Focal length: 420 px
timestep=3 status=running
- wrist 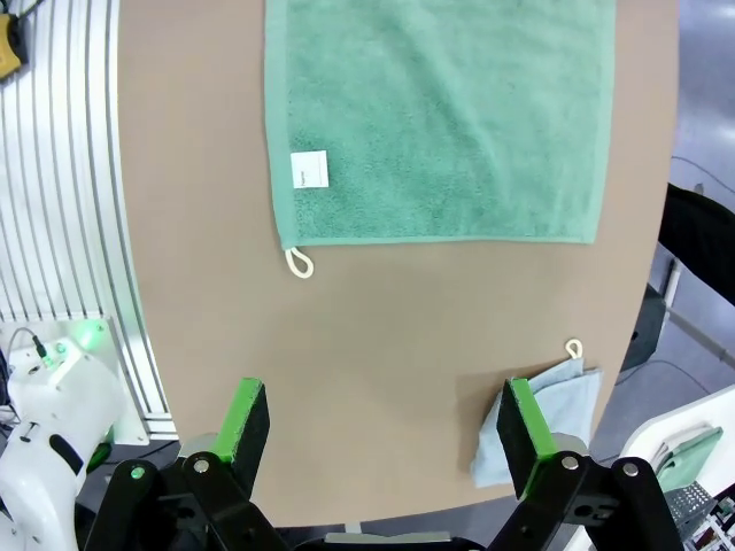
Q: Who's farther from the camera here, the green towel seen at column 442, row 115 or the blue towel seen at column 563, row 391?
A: The blue towel
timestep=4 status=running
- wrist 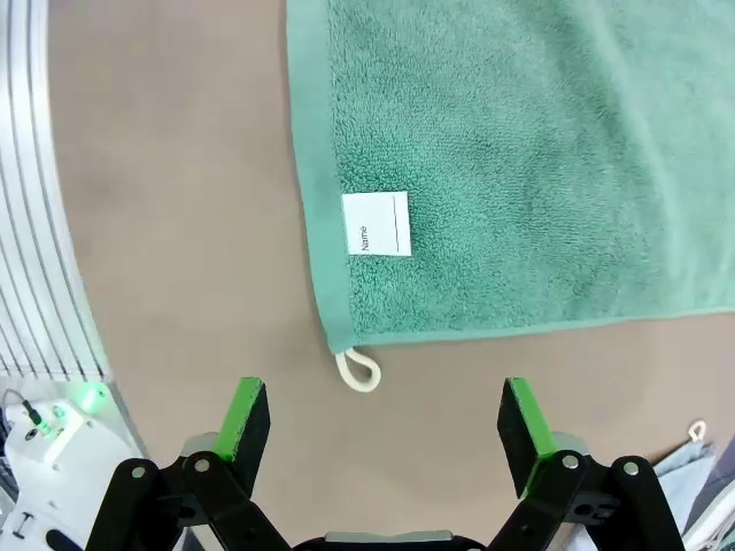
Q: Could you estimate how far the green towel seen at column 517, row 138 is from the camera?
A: 18 cm
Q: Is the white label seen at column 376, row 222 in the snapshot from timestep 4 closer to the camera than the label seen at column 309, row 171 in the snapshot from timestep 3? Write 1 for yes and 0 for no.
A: 1
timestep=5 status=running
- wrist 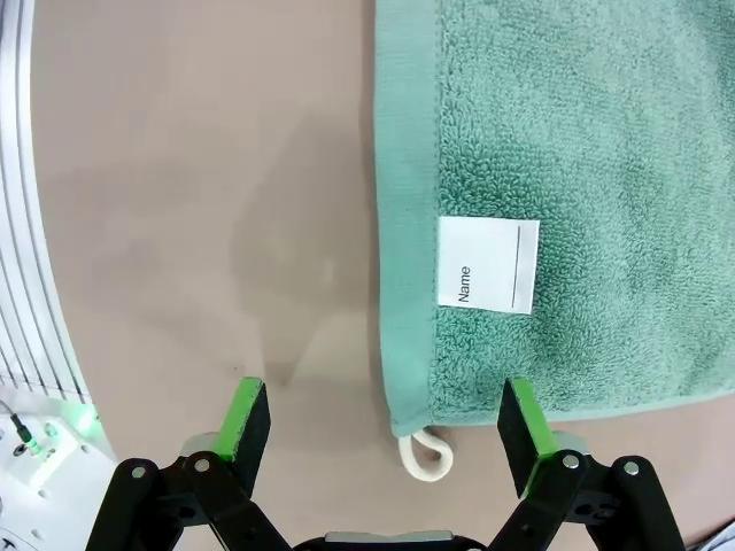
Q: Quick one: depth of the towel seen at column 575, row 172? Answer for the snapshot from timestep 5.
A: 12 cm
